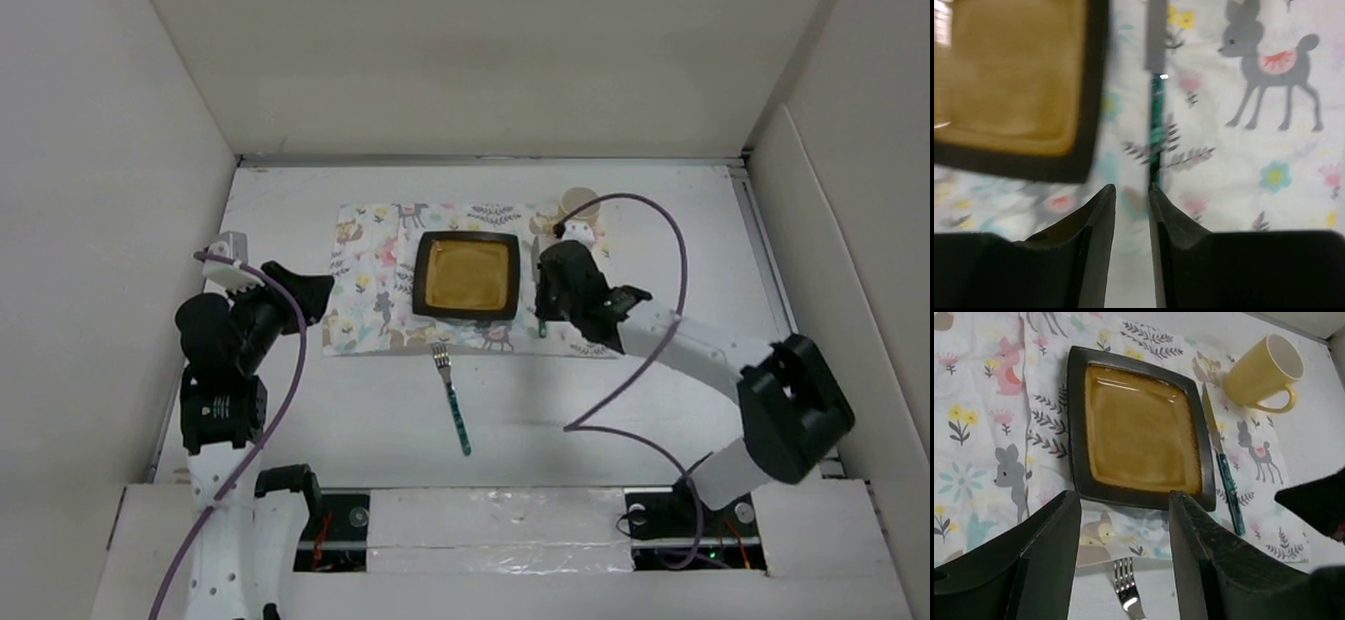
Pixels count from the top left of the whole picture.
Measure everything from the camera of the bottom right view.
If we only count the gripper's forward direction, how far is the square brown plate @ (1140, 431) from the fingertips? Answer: 0.263 meters
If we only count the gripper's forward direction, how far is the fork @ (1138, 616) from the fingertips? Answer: 0.053 meters
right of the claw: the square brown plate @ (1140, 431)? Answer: Yep
